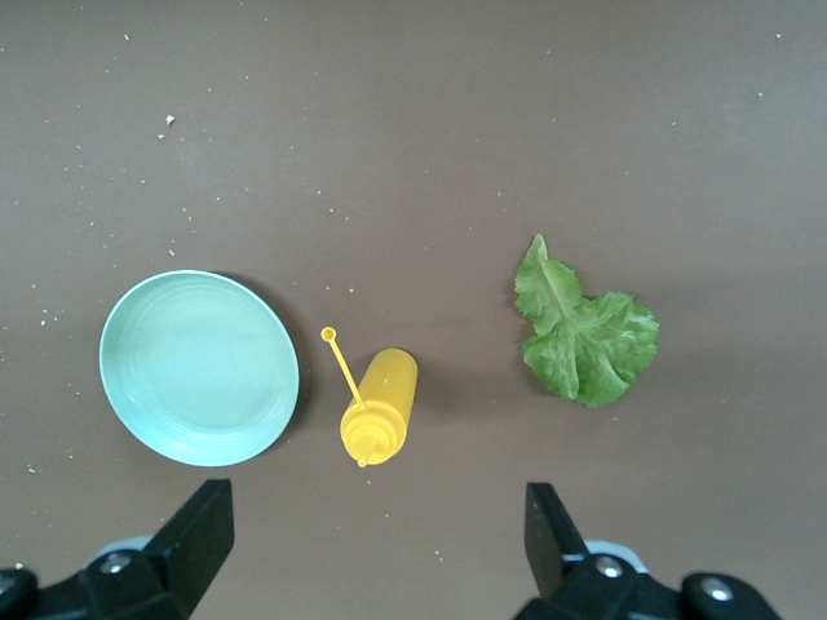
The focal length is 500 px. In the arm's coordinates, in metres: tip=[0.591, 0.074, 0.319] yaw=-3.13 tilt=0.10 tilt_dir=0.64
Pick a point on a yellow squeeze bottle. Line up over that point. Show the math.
Yellow squeeze bottle: pixel (377, 413)
Going straight down, the gripper lands at: (427, 316)
Gap right in the picture ≈ -0.029 m
Gap up in the picture ≈ -0.043 m
Picture right, in the arm's axes = (cos(yaw), sin(yaw)) = (cos(-3.13), sin(-3.13)) = (-1.000, -0.012)
Picture up, in the arm's axes = (-sin(yaw), cos(yaw)) = (0.012, -1.000)
Move = gap right × picture right + gap up × picture up = -0.029 × (-1.000, -0.012) + (-0.043) × (0.012, -1.000) = (0.028, 0.043) m
Target = tip + move = (0.591, 0.074) + (0.028, 0.043) = (0.619, 0.117) m
Distance to move = √(0.028² + 0.043²) = 0.051 m
Lined up already (within 0.02 m)? 0.051 ≥ 0.02, so no
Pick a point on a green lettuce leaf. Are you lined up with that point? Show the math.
Green lettuce leaf: pixel (589, 349)
Going straight down, the gripper lands at: (427, 316)
Gap right in the picture ≈ 0.151 m
Gap up in the picture ≈ -0.030 m
Picture right, in the arm's axes = (cos(yaw), sin(yaw)) = (cos(-3.13), sin(-3.13)) = (-1.000, -0.012)
Picture up, in the arm's axes = (-sin(yaw), cos(yaw)) = (0.012, -1.000)
Move = gap right × picture right + gap up × picture up = 0.151 × (-1.000, -0.012) + (-0.030) × (0.012, -1.000) = (-0.151, 0.028) m
Target = tip + move = (0.591, 0.074) + (-0.151, 0.028) = (0.440, 0.102) m
Distance to move = √((-0.151)² + 0.028²) = 0.154 m
Lined up (within 0.02 m)? 0.154 ≥ 0.02, so no
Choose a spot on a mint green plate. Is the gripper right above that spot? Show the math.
Mint green plate: pixel (199, 367)
Going straight down, the gripper lands at: (427, 316)
Gap right in the picture ≈ -0.230 m
Gap up in the picture ≈ -0.050 m
Picture right, in the arm's axes = (cos(yaw), sin(yaw)) = (cos(-3.13), sin(-3.13)) = (-1.000, -0.012)
Picture up, in the arm's axes = (-sin(yaw), cos(yaw)) = (0.012, -1.000)
Move = gap right × picture right + gap up × picture up = -0.230 × (-1.000, -0.012) + (-0.050) × (0.012, -1.000) = (0.229, 0.053) m
Target = tip + move = (0.591, 0.074) + (0.229, 0.053) = (0.820, 0.127) m
Distance to move = √(0.229² + 0.053²) = 0.235 m
Lined up (within 0.02 m)? 0.235 ≥ 0.02, so no
